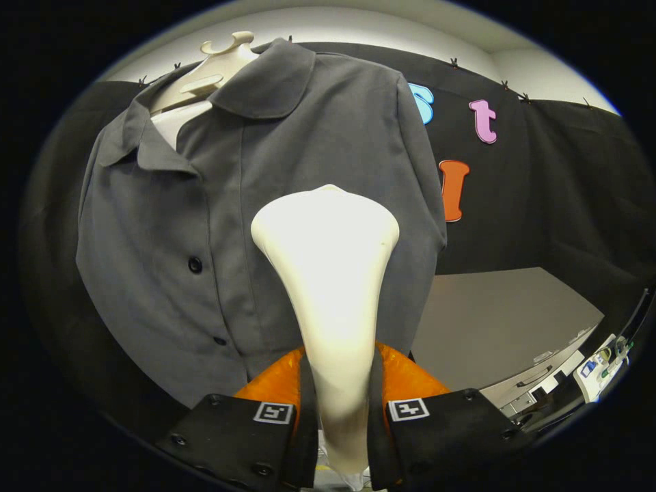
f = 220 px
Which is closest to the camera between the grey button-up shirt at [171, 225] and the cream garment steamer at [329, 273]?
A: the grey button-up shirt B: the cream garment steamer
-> B
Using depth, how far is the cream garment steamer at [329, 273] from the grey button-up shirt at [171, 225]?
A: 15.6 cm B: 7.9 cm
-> A
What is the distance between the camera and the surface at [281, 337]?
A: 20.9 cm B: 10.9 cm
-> A
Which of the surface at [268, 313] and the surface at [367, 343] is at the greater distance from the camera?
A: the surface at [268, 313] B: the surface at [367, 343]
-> A
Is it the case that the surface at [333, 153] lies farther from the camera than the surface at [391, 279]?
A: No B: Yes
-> A
